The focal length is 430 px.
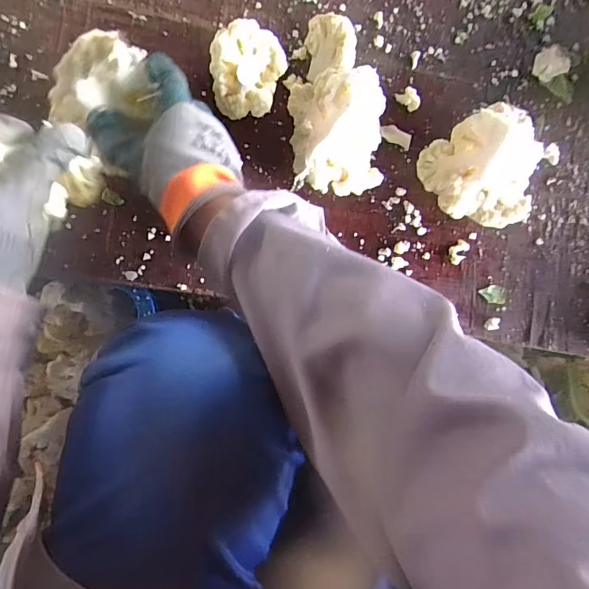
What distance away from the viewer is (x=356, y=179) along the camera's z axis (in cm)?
40.5

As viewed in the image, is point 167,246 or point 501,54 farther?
point 501,54

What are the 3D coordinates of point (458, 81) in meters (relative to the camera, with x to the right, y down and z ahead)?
(0.172, -0.223, 0.454)

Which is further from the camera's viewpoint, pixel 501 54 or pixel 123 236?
pixel 501 54

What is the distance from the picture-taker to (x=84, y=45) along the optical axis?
36.3 cm

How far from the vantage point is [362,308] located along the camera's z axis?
24.0cm

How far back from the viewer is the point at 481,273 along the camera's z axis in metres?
0.446

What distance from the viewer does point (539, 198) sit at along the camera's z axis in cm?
45.6

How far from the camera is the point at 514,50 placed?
1.513 feet

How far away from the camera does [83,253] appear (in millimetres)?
400

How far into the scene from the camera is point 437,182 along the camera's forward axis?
409 mm

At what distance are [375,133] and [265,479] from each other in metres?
0.313

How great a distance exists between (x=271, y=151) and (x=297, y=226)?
174 millimetres

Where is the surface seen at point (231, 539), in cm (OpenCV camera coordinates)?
(-4.0, 15.5, 27.4)

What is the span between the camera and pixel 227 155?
1.148ft

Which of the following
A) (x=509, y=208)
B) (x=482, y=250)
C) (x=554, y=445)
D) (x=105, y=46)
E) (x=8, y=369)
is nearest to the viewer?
(x=554, y=445)

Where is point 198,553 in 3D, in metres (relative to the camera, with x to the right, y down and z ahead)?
(-0.058, 0.158, 0.264)

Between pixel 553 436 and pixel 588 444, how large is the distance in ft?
0.052

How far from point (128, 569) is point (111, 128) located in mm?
309

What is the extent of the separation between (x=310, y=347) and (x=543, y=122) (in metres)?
0.396

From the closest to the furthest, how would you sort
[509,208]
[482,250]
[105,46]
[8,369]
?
[8,369] → [105,46] → [509,208] → [482,250]

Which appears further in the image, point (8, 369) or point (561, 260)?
point (561, 260)

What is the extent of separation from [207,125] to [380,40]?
0.730ft
